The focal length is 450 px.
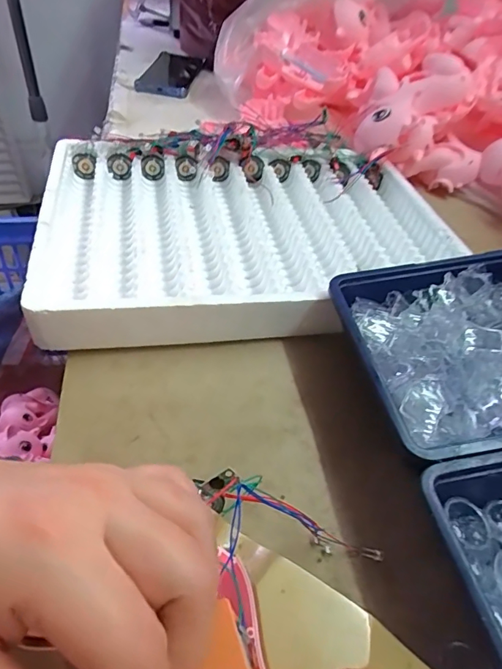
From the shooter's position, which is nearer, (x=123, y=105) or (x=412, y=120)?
(x=412, y=120)

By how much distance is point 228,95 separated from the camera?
2.057ft

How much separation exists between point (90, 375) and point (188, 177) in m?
0.264

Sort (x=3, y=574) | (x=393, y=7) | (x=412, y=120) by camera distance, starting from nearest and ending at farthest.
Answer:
(x=3, y=574) < (x=412, y=120) < (x=393, y=7)

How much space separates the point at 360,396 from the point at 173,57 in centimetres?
80.7

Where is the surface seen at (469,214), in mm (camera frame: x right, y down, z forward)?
(254, -140, 528)

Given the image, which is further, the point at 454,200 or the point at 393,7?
the point at 393,7

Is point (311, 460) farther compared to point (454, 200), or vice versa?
point (454, 200)

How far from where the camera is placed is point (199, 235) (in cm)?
41.6

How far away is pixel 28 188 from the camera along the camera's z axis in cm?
153.8

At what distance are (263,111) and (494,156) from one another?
296 mm

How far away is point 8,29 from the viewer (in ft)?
3.564

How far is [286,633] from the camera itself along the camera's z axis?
0.170m

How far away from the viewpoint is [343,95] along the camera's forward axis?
602 mm

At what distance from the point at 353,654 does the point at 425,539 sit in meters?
0.094

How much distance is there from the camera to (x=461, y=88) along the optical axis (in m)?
0.507

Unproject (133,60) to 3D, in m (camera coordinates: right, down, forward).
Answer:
(-0.210, -0.491, 0.812)

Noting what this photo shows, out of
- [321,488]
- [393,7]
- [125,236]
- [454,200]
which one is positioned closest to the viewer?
[321,488]

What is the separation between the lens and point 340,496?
0.863 feet

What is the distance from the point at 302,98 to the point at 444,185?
0.216 metres

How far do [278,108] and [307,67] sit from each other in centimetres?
6.6

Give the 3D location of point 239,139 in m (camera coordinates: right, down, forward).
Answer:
(-0.011, -0.196, 0.457)

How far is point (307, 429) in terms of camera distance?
28.8 cm
